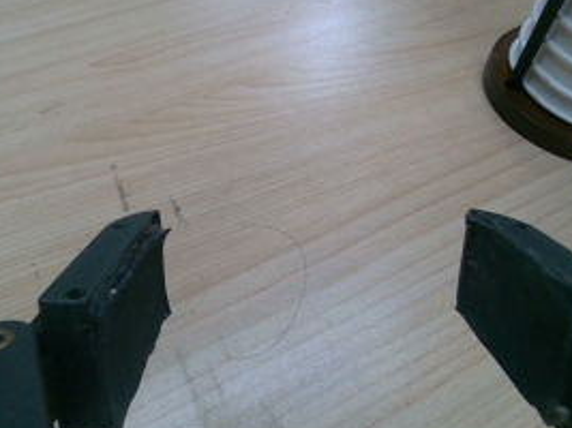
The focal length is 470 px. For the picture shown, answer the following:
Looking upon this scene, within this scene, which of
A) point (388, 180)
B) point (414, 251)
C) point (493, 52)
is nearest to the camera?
point (414, 251)

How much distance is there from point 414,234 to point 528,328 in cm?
12.3

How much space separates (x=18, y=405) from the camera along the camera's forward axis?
0.053m

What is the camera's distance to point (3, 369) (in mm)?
59

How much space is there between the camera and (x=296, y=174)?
22.0 centimetres

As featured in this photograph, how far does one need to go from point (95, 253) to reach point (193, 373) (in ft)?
0.327

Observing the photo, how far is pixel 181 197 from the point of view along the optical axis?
21.0cm

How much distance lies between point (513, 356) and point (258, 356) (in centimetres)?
10.2

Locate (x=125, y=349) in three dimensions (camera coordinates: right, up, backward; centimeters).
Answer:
(-2.7, -2.3, -7.6)

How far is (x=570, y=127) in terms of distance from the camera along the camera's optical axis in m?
0.230

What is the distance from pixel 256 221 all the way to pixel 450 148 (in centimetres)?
10.5

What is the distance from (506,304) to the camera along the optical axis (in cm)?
8.8

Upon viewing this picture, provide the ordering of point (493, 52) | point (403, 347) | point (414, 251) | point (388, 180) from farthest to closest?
1. point (493, 52)
2. point (388, 180)
3. point (414, 251)
4. point (403, 347)

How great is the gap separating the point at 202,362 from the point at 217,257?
0.044m

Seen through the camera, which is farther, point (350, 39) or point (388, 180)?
point (350, 39)

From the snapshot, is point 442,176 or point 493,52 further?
point 493,52

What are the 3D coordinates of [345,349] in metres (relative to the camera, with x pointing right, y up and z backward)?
(0.022, -0.050, -0.173)

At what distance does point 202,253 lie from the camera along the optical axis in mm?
193

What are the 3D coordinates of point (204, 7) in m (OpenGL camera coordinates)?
(-0.053, 0.133, -0.296)

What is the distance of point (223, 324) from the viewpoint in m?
0.177

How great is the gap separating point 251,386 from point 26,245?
0.113 m

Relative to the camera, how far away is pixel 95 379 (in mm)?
68

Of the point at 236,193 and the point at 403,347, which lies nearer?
the point at 403,347
